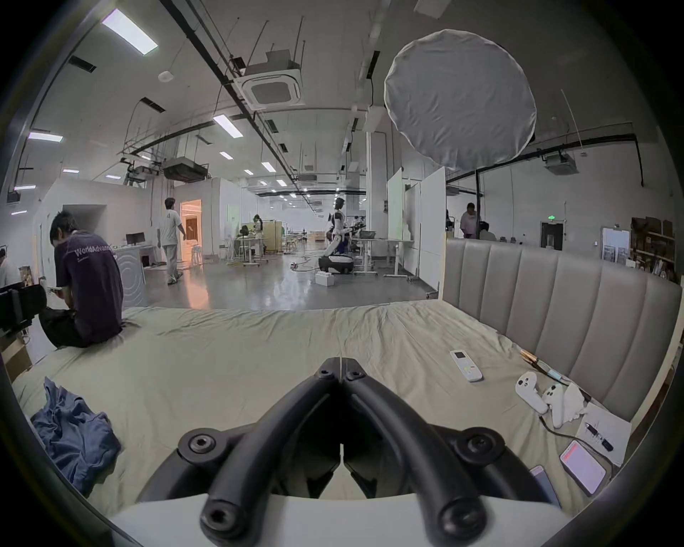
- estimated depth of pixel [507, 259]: 60 centimetres.
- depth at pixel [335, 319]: 86 centimetres.
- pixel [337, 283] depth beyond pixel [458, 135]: 267 centimetres.
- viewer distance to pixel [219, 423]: 30 centimetres.
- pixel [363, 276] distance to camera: 393 centimetres.
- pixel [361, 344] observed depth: 66 centimetres.
